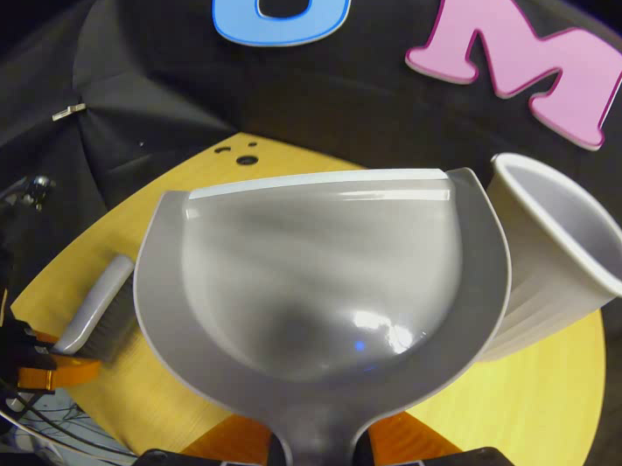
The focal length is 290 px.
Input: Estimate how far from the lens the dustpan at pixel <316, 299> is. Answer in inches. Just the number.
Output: 5.9
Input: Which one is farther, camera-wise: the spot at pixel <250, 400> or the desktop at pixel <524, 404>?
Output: desktop at pixel <524, 404>
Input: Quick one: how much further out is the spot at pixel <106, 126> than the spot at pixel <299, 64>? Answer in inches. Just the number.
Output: 3.9
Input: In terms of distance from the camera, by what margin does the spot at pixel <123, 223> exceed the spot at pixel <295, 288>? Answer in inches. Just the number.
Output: 10.9
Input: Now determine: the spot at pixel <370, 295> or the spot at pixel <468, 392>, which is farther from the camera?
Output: spot at pixel <468, 392>
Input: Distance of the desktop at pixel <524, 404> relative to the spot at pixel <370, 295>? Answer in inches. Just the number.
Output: 13.9
